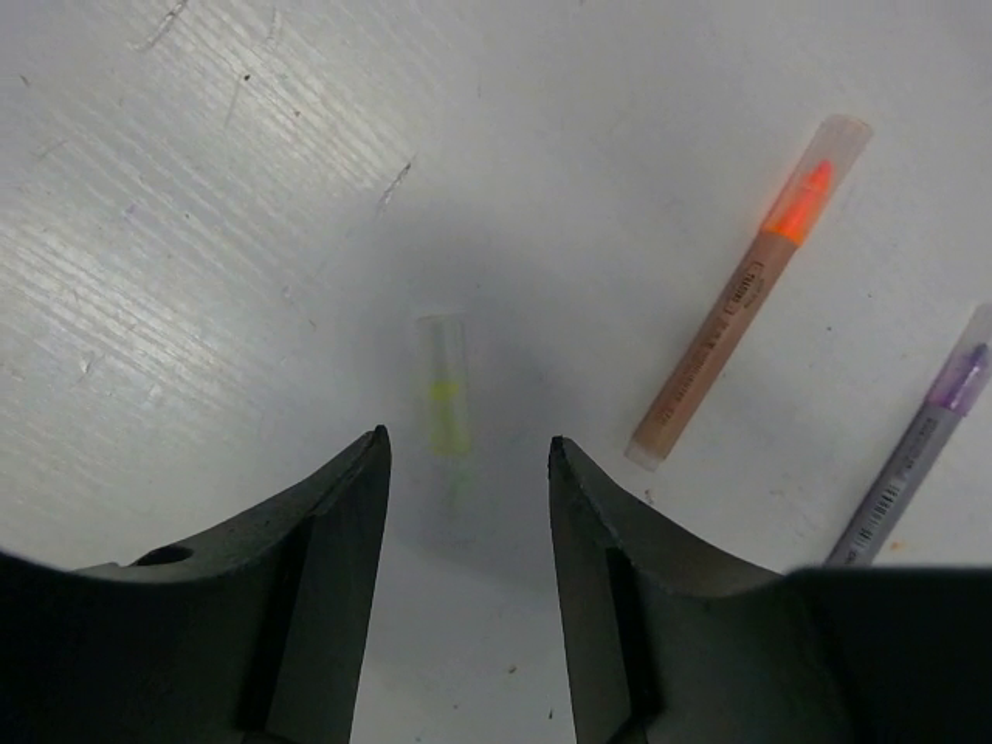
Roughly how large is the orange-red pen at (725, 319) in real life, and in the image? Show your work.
True size ~ 12.4 cm
Endpoints: (635, 462), (853, 119)
Apparent size = sqrt((853 - 635)**2 + (462 - 119)**2) = 406 px
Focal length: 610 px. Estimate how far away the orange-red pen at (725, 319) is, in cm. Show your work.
Distance = focal length * true size / apparent size = 610 * 12.4 / 406 = 18.6 cm
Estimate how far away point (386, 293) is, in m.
0.169
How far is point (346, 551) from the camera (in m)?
0.105
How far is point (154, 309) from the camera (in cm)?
15.8
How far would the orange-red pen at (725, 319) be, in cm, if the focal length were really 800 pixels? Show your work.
Distance = focal length * true size / apparent size = 800 * 12.4 / 406 = 24.4 cm
